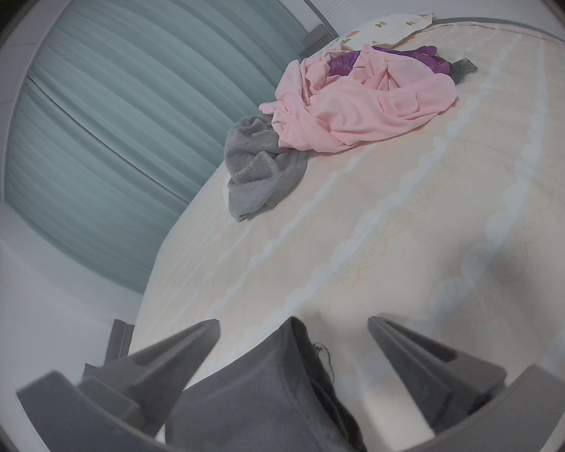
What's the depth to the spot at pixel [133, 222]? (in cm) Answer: roughly 137.0 cm
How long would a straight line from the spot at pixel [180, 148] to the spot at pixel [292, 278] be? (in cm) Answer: roughly 146.3 cm
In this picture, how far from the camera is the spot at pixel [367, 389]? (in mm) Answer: roughly 67 mm
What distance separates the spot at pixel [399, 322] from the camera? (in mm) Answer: roughly 78 mm
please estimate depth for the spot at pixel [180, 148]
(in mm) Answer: roughly 1183 mm
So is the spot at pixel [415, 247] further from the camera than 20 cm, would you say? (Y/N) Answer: N
